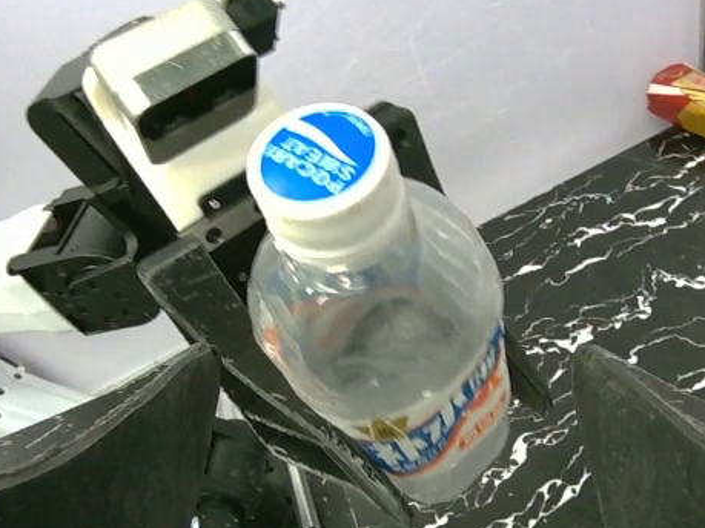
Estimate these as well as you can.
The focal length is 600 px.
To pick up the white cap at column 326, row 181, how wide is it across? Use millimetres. Maybe 29 millimetres.
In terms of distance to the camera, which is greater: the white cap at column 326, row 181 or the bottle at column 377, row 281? That's the bottle.
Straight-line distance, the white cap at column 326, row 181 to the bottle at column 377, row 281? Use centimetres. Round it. Around 3 centimetres.
